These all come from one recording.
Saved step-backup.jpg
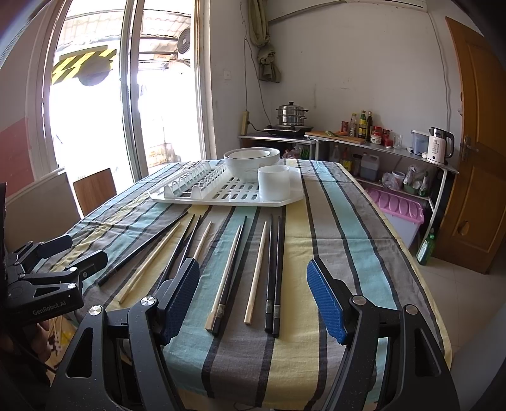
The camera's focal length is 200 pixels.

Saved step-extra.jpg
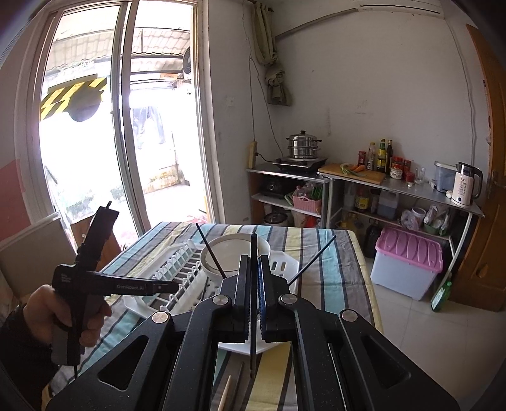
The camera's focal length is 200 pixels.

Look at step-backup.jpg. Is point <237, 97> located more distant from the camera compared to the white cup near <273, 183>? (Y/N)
Y

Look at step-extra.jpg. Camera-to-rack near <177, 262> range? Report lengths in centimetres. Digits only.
49.7

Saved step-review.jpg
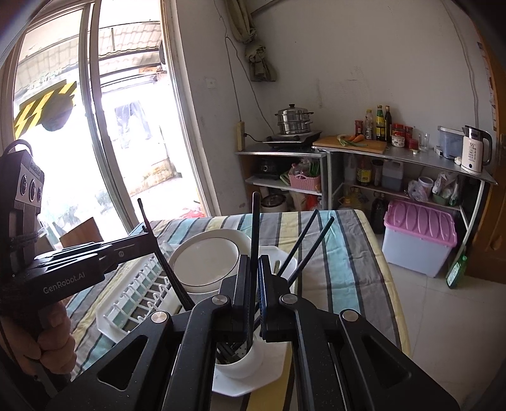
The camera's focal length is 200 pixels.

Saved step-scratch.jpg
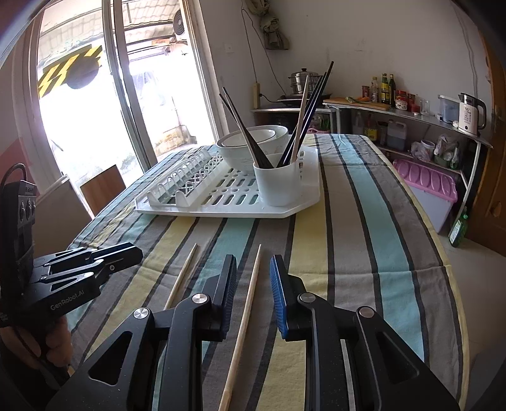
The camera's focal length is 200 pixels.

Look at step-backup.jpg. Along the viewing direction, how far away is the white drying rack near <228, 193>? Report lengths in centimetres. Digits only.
46.4

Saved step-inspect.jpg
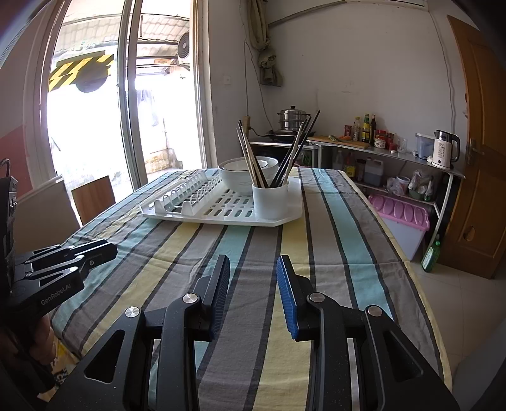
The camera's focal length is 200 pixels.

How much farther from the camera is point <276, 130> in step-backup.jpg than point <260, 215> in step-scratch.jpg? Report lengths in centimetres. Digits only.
123.3

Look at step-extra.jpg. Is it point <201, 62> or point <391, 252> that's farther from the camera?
point <201, 62>

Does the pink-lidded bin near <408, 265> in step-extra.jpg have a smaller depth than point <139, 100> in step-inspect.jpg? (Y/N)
Y

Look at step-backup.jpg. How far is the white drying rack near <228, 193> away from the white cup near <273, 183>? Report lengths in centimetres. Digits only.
12.8

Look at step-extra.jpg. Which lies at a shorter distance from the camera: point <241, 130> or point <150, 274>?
point <150, 274>

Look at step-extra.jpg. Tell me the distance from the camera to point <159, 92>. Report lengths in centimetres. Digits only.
253.3

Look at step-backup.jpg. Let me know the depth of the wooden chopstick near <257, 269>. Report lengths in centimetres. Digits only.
24.9

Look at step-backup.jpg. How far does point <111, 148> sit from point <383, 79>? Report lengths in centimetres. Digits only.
221.5

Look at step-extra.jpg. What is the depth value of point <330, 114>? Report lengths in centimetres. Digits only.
143.1

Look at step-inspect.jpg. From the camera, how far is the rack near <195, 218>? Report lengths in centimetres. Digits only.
39.3

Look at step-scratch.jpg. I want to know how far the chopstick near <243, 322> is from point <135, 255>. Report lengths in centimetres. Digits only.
12.5

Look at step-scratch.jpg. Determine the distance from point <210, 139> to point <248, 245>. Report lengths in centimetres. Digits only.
158.9

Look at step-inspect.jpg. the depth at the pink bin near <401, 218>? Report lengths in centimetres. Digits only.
103.4

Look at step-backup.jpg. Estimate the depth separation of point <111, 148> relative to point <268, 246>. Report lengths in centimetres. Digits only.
75.4

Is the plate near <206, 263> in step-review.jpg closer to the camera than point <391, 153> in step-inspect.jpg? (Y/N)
Y

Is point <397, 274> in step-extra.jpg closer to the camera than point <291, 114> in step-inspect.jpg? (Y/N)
Y

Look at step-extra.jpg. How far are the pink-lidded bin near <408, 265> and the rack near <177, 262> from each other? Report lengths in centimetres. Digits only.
126.9

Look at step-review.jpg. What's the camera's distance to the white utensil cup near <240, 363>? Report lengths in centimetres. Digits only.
16.3

